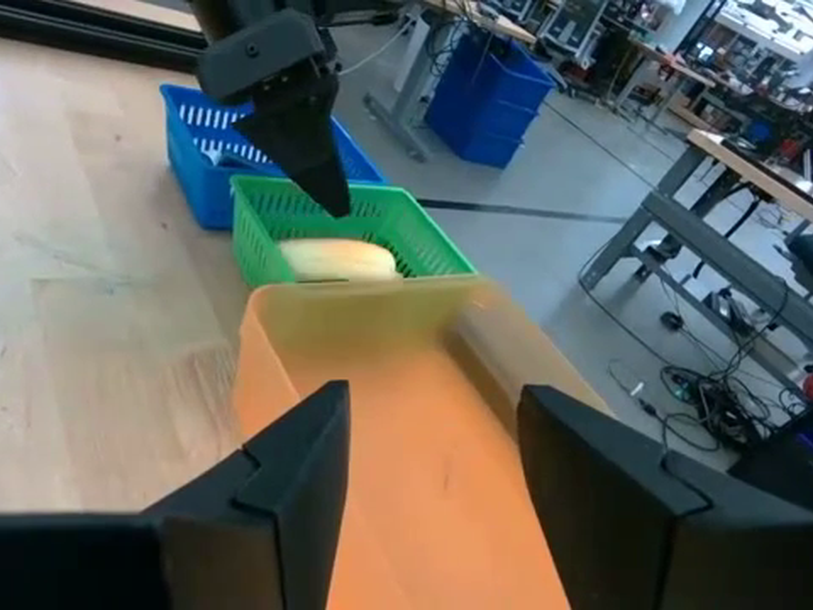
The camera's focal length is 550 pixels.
Based on the wrist camera, what up or down move of the end effector aligns it with the blue basket at [193, 143] (inches)? Digits only. Count down as positive.
Answer:
-1.2
How far off are the gripper fingertips from the orange bin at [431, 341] (inches)? Digits only.
Answer:
11.0
Is the blue basket at [193, 143] on the gripper's right or left side?
Answer:
left
Along the gripper's pointing direction, how far is the fingertip plane from the green basket at [276, 212] (inches)? Digits only.
Answer:
11.5
What is the forward (approach-axis) distance from the jaw tips to the blue basket at [193, 143] (inches)? Digits only.
Answer:
11.4
Test item: indicate whether the green basket at [276, 212] is located left or right of the gripper.
Answer:
left
